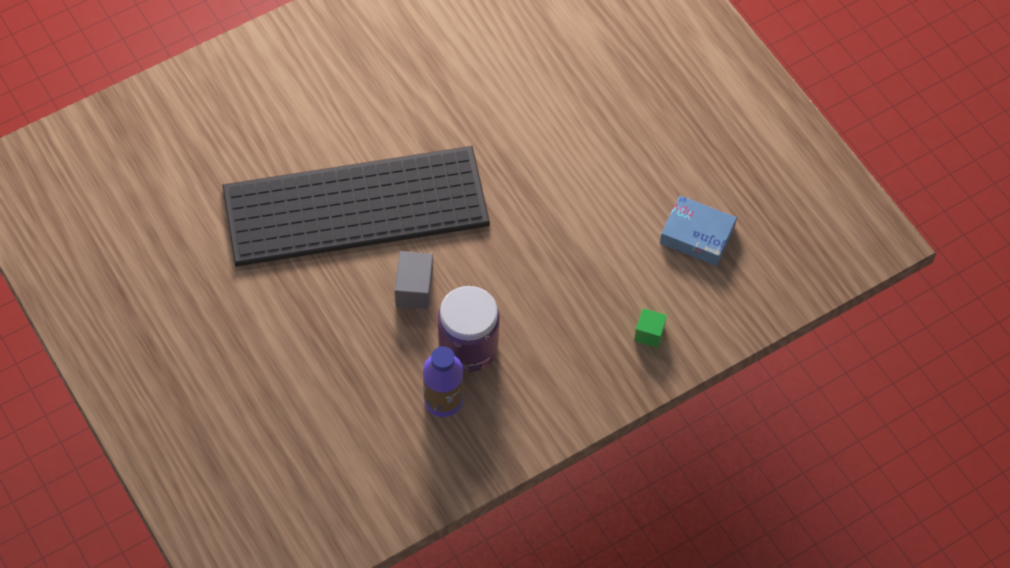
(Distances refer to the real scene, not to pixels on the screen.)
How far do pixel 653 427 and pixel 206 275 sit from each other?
3.298ft

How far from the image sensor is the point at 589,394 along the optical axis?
2802 mm

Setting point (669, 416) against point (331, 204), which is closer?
point (331, 204)

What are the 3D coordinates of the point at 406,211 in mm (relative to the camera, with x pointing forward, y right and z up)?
(2917, -137, 102)

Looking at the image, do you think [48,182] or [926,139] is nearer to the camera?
[48,182]

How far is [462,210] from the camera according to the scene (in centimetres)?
292.0

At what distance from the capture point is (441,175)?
116.02 inches

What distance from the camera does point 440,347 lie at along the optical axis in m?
2.692

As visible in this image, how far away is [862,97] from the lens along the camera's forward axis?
12.898 ft

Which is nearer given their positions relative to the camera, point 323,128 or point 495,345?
point 495,345

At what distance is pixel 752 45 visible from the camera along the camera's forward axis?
3.089 metres

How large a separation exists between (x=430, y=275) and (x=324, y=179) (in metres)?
0.231

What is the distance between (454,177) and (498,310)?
0.869 feet

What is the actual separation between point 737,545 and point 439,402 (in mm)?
921

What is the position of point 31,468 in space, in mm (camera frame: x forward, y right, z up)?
(3526, -797, -311)

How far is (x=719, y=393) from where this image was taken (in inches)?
142.58

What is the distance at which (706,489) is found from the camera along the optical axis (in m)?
3.532
